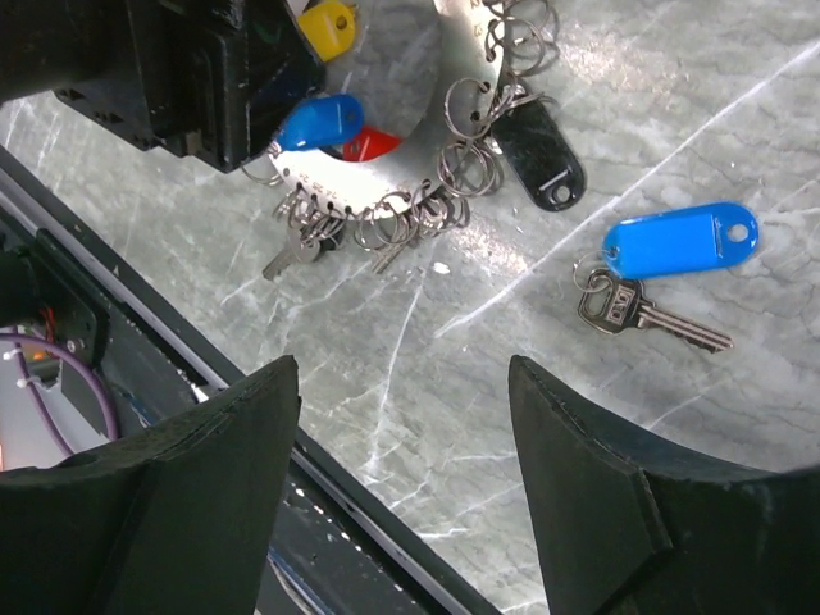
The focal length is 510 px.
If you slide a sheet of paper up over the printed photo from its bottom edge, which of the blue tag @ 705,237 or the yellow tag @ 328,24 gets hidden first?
the blue tag
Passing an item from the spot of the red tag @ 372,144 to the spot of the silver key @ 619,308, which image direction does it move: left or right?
right
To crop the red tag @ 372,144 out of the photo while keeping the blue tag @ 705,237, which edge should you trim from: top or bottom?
top
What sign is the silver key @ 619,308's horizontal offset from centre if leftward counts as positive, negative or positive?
negative
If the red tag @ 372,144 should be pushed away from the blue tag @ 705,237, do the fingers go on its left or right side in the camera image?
right
